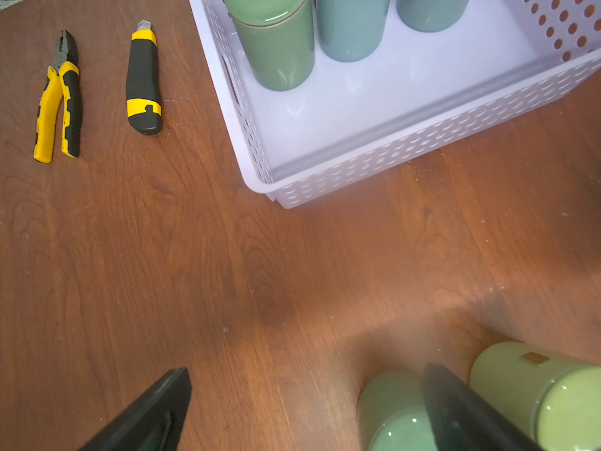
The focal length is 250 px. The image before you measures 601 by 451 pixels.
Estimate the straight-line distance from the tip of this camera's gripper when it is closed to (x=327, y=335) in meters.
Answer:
0.162

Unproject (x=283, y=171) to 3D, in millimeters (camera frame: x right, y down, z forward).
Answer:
(-19, -56, 285)

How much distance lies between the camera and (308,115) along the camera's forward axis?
0.294m

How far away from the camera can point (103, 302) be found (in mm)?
289

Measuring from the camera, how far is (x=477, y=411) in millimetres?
67

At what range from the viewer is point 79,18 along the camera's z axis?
380 mm

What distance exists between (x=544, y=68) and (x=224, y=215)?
1.232ft

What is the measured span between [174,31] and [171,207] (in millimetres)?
231

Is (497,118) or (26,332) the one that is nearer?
(497,118)

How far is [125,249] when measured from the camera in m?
0.298

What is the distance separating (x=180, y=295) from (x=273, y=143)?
0.189m

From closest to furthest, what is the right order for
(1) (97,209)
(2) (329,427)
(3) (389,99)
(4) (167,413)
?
(4) (167,413)
(2) (329,427)
(3) (389,99)
(1) (97,209)

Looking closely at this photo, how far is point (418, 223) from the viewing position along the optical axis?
0.835 feet

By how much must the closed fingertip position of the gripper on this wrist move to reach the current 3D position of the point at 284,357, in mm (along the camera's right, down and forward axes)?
(-19, 71, 155)

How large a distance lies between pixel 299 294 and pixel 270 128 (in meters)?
0.180

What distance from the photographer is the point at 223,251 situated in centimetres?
28.0

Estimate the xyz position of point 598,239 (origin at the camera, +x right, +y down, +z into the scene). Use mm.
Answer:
(281, 12, 227)

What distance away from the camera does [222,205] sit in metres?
0.290

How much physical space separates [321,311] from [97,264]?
0.262 meters

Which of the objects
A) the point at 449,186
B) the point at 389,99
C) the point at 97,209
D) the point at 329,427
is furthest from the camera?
the point at 97,209

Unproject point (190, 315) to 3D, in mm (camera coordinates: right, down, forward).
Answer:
(-116, 90, 271)

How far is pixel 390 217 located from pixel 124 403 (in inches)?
12.94

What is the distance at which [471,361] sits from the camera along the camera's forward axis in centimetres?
22.4

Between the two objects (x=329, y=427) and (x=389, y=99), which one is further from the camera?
(x=389, y=99)

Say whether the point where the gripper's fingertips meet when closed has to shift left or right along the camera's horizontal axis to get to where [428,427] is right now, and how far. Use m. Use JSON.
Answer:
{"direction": "right", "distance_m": 0.073}

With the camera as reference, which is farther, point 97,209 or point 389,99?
point 97,209

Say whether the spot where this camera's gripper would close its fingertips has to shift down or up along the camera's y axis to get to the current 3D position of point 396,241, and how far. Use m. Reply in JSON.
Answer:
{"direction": "up", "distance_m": 0.036}
